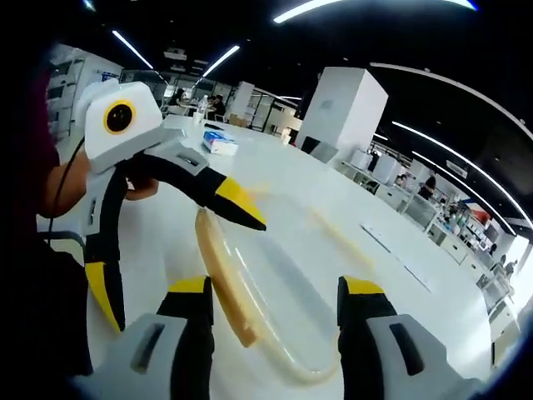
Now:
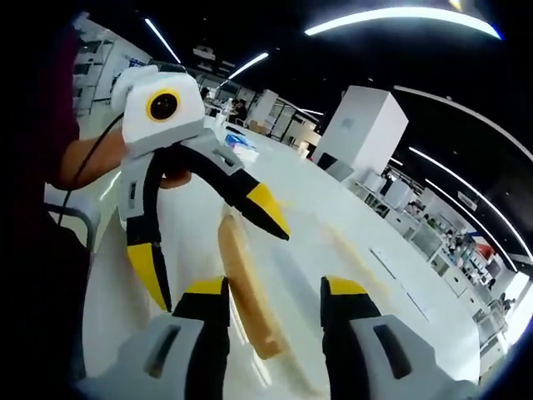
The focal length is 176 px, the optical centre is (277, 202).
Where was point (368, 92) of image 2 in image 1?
[344, 72]
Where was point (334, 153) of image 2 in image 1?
[316, 136]
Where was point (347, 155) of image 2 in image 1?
[330, 136]
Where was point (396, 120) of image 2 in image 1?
[376, 96]
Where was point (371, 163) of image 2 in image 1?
[356, 141]
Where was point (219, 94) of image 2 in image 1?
[195, 93]
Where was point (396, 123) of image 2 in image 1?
[376, 99]
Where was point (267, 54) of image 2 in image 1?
[238, 47]
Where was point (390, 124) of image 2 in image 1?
[369, 101]
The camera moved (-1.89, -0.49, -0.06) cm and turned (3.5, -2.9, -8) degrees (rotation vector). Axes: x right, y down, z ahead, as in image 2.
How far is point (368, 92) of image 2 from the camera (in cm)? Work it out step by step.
Same point in image 1: (344, 72)
Lens distortion: too large to triangulate
Depth ≈ 252.7 cm
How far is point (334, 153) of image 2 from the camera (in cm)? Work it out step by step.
Same point in image 1: (316, 136)
Lens distortion: small
Corrected for the turn = (316, 136) rotated by (-3.5, 2.9, 8) degrees = (333, 154)
Parallax in x = 333 - 334 = -1 px, too small to triangulate
Depth ≈ 308.9 cm
